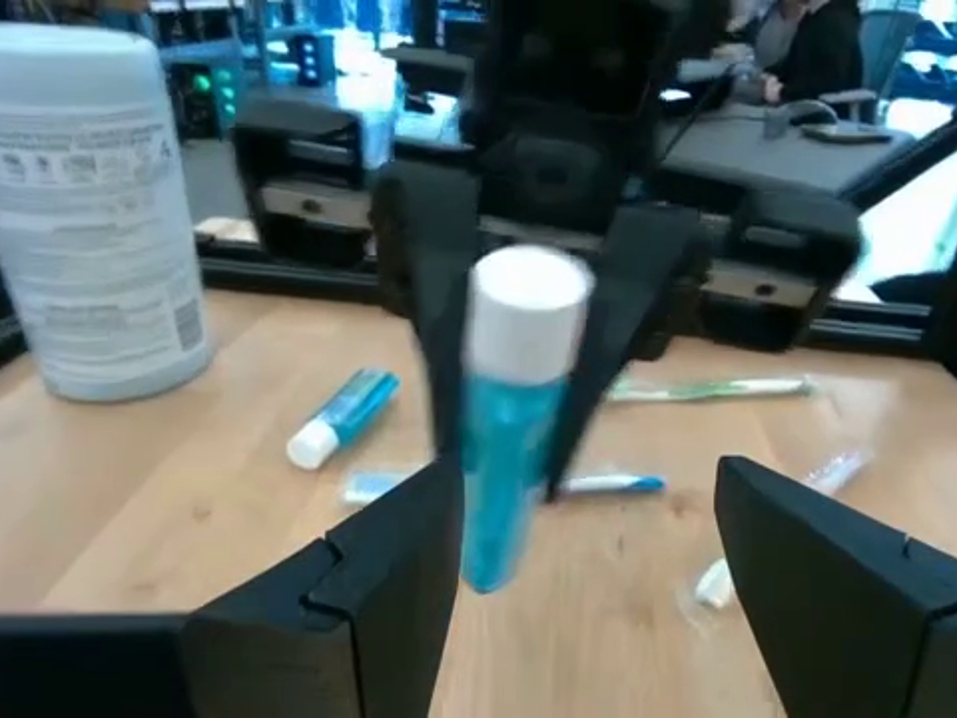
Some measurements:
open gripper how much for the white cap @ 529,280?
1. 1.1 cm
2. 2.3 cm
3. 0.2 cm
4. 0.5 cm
2
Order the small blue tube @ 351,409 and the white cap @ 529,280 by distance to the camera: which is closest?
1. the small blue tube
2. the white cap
2
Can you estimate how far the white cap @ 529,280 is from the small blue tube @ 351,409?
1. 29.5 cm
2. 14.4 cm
1
